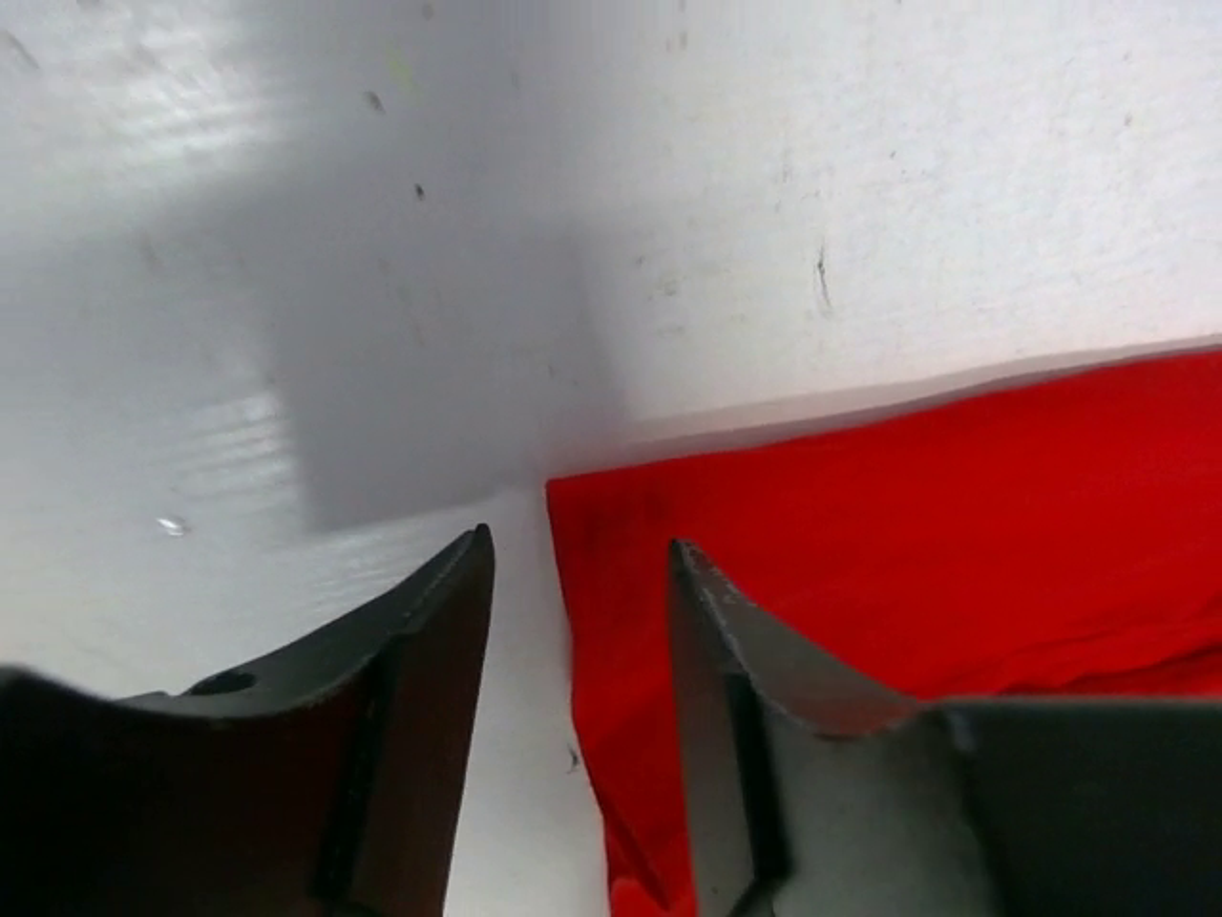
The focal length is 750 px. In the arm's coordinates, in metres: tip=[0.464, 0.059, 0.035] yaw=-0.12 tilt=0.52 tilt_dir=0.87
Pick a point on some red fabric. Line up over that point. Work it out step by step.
Red fabric: pixel (1020, 539)
Going straight down, the gripper lands at: (553, 501)
Offset right in the picture: about 0.144 m
Offset up in the picture: about -0.036 m
Picture right, in the arm's axes = (cos(yaw), sin(yaw)) = (cos(-0.12), sin(-0.12)) = (0.993, -0.120)
Picture up, in the arm's axes = (-sin(yaw), cos(yaw)) = (0.120, 0.993)
Move = offset right * picture right + offset up * picture up = 0.144 * (0.993, -0.120) + (-0.036) * (0.120, 0.993) = (0.139, -0.053) m
Goal = tip + move = (0.464, 0.059) + (0.139, -0.053) = (0.603, 0.006) m
Length of the move = sqrt(0.139^2 + (-0.053)^2) = 0.149 m
Lined up to begin with (within 0.02 m)? 0.149 >= 0.02, so no
